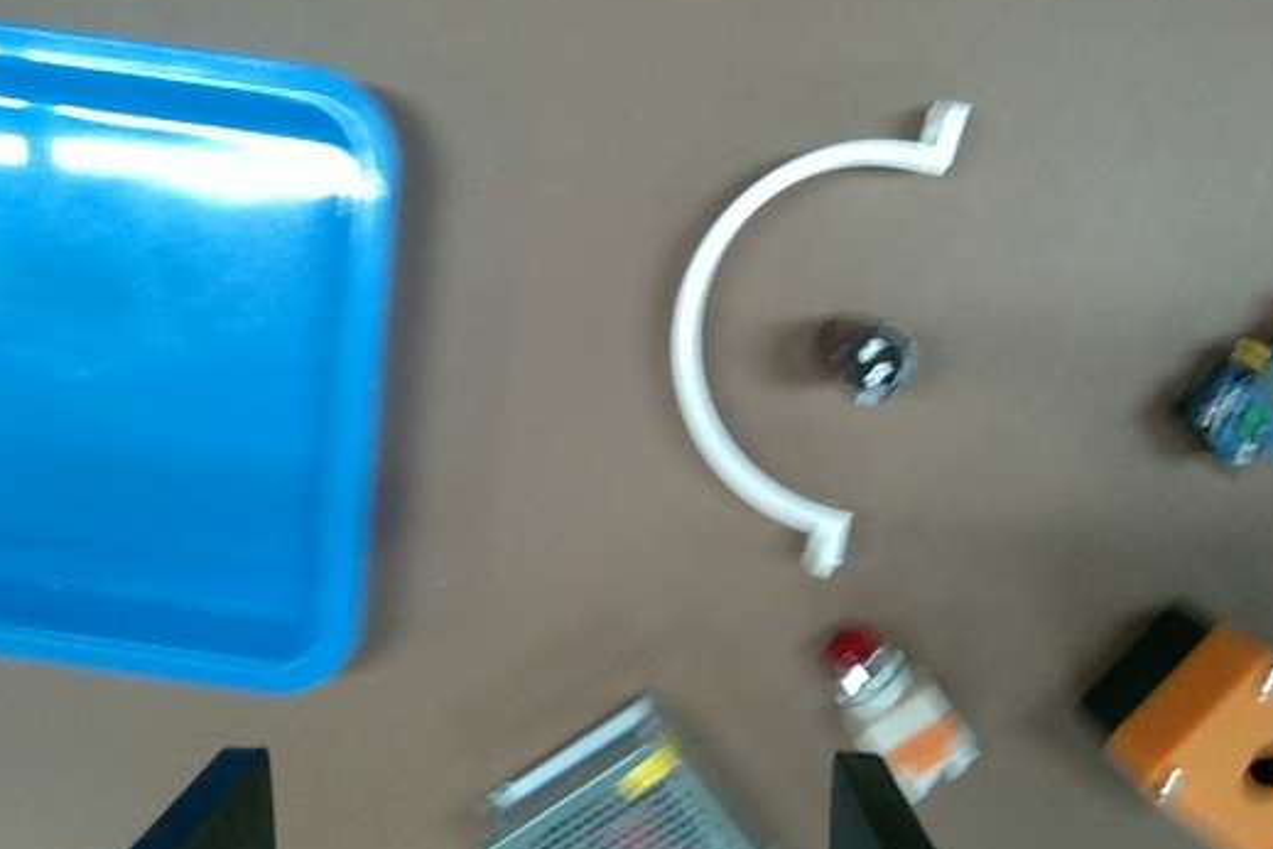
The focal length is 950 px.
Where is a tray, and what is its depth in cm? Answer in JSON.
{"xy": [104, 256], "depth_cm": 40.9}
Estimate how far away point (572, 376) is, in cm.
41.9
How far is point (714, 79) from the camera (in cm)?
39.2
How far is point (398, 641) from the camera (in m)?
0.447
